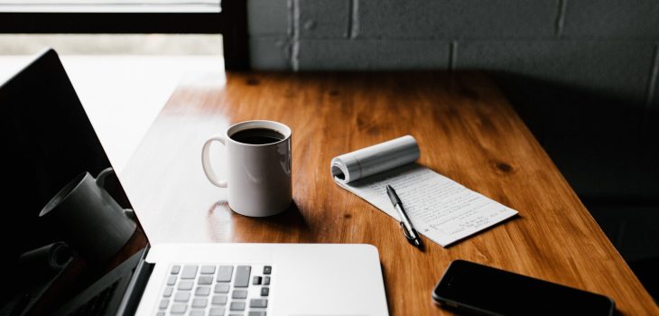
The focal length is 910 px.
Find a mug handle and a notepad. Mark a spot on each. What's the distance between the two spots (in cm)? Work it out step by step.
Mug handle: pixel (208, 162), depth ≈ 101.9 cm
Notepad: pixel (417, 191), depth ≈ 104.8 cm
Gap across the image ≈ 24.0 cm
Depth gap = 104.8 - 101.9 = 2.9 cm
Straight-line distance = sqrt(gap across the image^2 + depth gap^2) = sqrt(24.0^2 + 2.9^2) = 24.2 cm
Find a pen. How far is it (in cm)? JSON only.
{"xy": [403, 218], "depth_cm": 98.2}
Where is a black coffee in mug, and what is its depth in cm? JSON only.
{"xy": [257, 136], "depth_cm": 100.1}
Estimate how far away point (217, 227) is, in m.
0.975
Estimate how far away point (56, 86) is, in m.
0.834
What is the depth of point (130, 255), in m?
0.881
